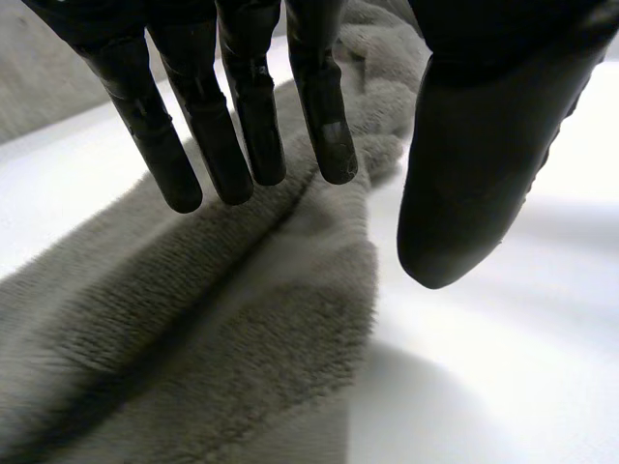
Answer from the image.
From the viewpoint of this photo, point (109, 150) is 50.7 cm away.
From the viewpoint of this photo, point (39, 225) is 37.3 cm away.
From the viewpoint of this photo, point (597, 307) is 21.5 cm away.
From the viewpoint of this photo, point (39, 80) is 62.8 cm away.
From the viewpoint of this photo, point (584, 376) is 18.7 cm away.
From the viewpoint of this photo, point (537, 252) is 25.2 cm away.
